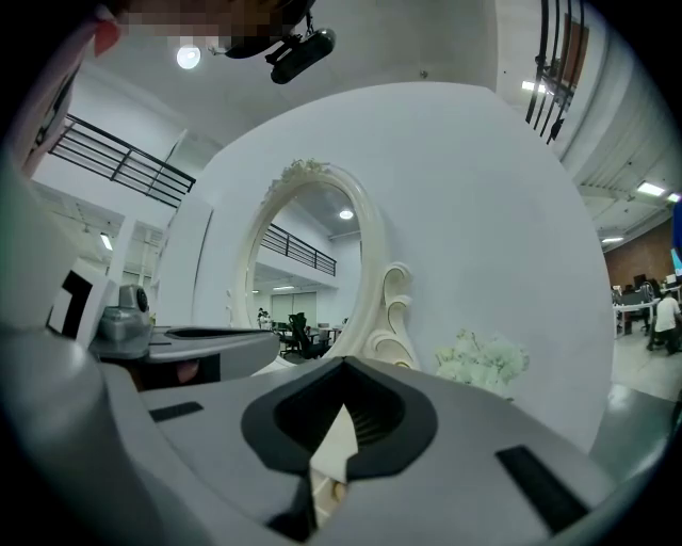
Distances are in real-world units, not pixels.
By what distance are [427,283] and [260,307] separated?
50.6 centimetres

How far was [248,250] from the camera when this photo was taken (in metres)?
0.557

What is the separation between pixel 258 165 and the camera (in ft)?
2.553

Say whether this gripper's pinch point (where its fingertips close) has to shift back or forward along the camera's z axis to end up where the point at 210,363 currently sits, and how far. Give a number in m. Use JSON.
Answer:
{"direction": "back", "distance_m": 0.043}

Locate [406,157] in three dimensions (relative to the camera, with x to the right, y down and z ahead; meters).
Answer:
(0.174, -0.328, 0.375)

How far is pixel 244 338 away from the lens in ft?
0.312

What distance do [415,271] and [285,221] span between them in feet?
1.535

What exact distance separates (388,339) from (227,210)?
1.116 metres

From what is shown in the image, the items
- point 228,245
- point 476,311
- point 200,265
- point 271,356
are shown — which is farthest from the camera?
point 200,265

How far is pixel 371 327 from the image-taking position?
0.289 m

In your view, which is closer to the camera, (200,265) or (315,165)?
(315,165)

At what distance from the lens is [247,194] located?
0.740 meters

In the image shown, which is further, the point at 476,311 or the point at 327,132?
the point at 327,132

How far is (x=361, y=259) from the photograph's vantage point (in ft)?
1.105

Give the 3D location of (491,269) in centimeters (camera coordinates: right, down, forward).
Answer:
(28.9, -1.0, 25.0)

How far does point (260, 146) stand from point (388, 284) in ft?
4.162

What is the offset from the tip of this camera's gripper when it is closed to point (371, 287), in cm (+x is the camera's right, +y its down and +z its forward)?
(5.8, -2.8, 19.5)

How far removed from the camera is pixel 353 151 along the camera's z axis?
1.479ft

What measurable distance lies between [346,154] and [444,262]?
455 mm

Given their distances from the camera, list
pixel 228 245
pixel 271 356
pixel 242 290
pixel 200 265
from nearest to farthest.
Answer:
pixel 271 356
pixel 242 290
pixel 228 245
pixel 200 265

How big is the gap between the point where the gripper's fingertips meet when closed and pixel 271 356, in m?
0.051

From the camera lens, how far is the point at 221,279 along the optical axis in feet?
2.260

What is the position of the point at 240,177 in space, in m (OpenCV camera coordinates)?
(-0.705, -0.657, 0.879)

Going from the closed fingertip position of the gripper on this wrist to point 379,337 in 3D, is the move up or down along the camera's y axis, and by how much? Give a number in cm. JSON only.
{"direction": "down", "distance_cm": 6.2}

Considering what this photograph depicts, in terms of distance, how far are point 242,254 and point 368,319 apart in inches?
20.84

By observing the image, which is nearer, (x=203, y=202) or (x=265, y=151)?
(x=265, y=151)

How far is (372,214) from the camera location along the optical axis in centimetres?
34.1
